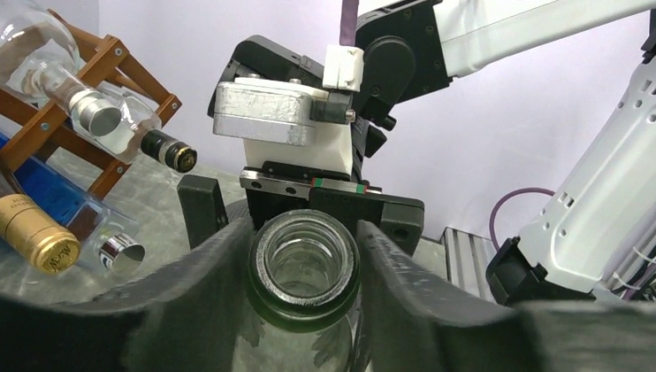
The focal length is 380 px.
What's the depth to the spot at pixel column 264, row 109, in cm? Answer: 16.3 cm
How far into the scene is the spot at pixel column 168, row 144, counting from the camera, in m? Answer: 0.382 m
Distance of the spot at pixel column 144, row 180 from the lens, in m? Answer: 0.603 m
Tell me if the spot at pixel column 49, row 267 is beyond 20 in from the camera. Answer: no
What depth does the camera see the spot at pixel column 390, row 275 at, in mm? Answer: 90 mm
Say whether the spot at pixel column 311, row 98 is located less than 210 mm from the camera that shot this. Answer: yes
